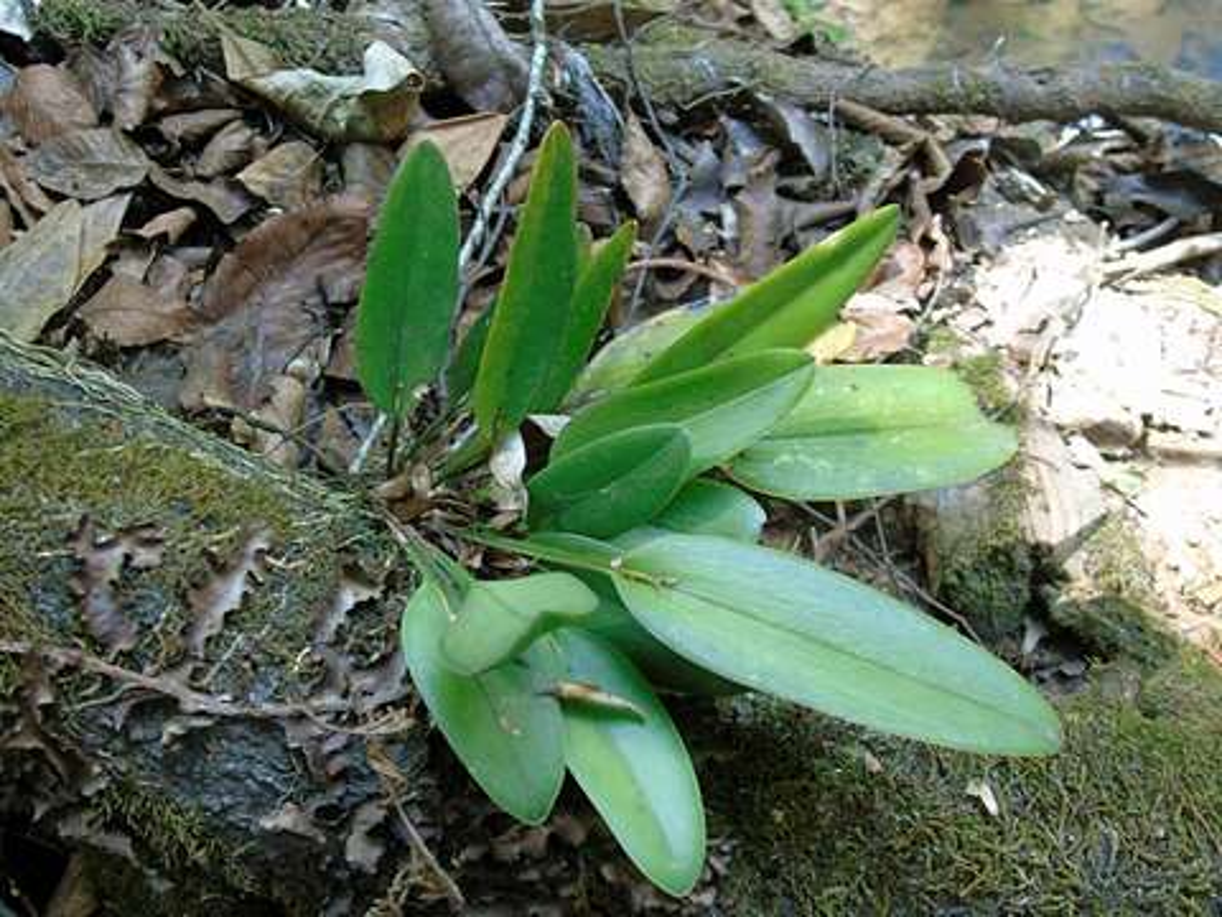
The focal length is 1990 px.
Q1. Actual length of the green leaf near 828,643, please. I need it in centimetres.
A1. about 13.7 centimeters

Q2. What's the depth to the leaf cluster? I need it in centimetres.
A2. about 65.6 centimeters

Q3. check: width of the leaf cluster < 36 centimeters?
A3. yes

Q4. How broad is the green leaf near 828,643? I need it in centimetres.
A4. about 3.8 centimeters

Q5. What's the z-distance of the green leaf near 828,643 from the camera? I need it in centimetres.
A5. about 58.9 centimeters

